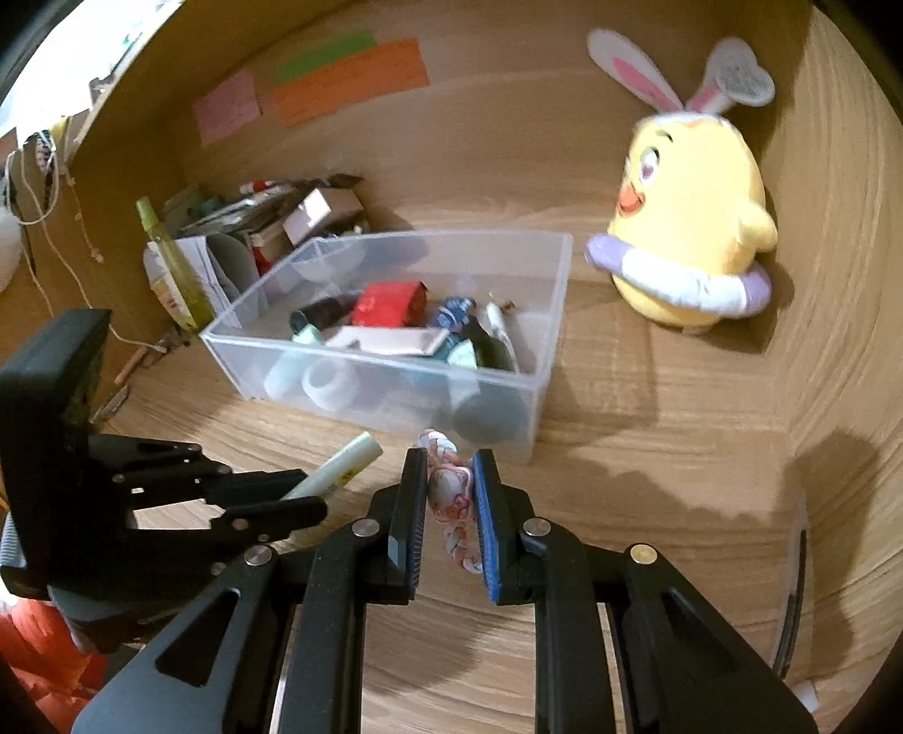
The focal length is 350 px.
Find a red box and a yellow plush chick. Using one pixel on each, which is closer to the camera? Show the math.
Red box: at (390, 304), depth ≈ 29.3 cm
Yellow plush chick: at (691, 200), depth ≈ 16.2 cm
Comparison: 16.2 < 29.3
Closer: yellow plush chick
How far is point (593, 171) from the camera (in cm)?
29.0
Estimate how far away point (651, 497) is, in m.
0.159
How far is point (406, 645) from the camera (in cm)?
12.9
